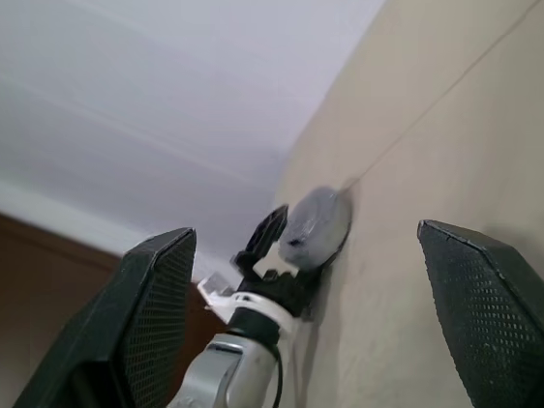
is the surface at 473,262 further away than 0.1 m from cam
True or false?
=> False.
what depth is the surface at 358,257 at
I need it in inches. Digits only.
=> 13.3
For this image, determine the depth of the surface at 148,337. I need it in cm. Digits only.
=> 6.8
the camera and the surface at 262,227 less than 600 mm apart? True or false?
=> True.
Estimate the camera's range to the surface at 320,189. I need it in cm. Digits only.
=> 41.3
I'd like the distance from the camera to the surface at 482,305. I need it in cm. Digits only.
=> 7.2
